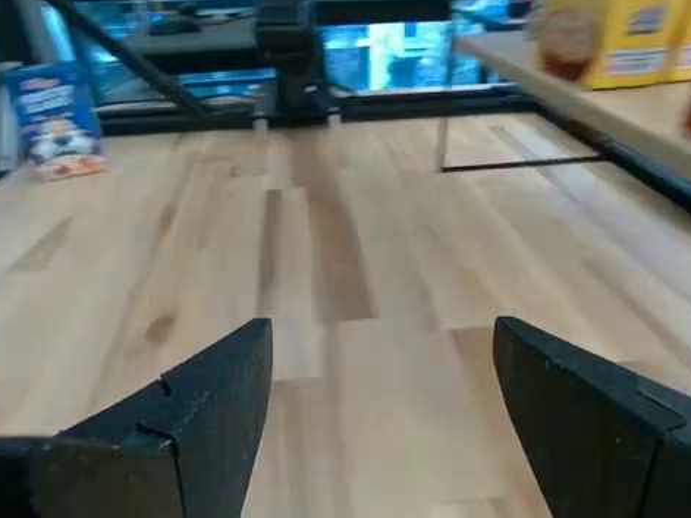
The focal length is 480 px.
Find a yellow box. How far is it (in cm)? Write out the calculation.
Position in the image: (603, 28)
Edge pixels: (537, 38), (672, 38)
Size in pixels = 672 - 537 = 135 px
Physical size ~ 8.0 cm
Depth = focal length * physical size / size in pixels = 480 * 8.0 / 135 = 28.4 cm
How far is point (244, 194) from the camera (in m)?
0.52
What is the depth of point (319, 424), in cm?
26.3
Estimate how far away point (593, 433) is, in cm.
7.0
